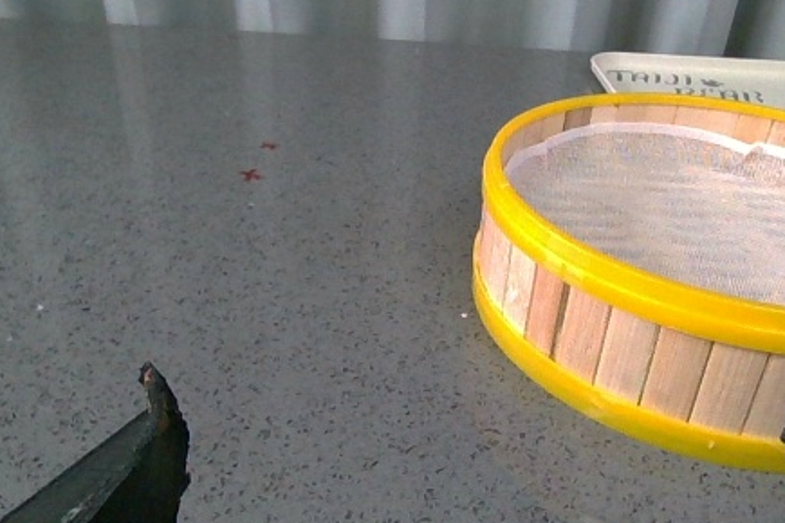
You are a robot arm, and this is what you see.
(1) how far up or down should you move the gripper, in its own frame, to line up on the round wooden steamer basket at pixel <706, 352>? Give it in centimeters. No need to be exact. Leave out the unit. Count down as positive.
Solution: 7
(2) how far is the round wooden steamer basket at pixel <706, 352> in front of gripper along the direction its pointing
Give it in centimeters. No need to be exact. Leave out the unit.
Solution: 12
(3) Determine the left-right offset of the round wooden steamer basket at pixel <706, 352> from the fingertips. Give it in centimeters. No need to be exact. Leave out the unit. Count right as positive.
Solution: 9
